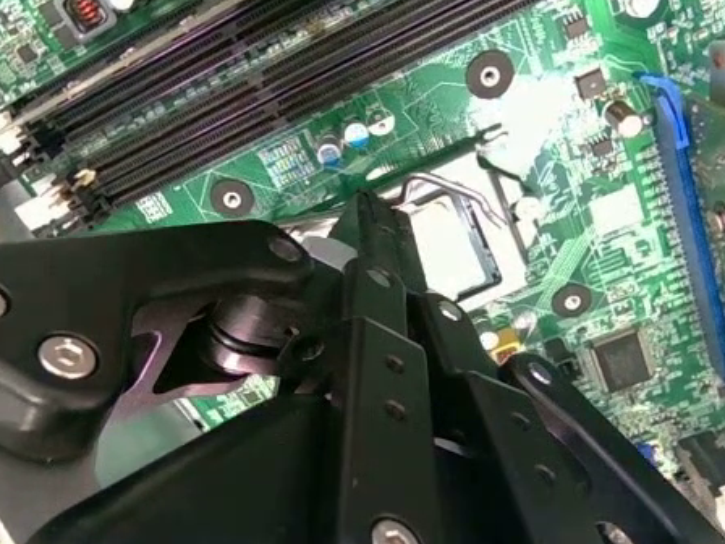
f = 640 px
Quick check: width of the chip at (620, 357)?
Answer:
I'd put it at 16 mm.
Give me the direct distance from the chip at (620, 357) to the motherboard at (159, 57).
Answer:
Straight line: 162 mm.
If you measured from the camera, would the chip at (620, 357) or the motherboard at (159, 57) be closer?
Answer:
The motherboard is nearer the lens.
